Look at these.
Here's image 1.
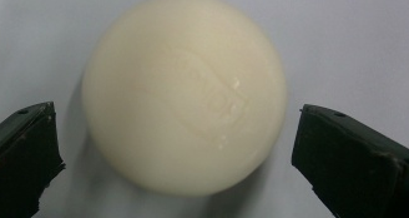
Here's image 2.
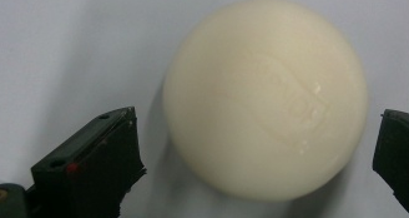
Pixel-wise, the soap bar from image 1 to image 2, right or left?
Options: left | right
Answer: right
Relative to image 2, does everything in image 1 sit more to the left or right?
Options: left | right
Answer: left
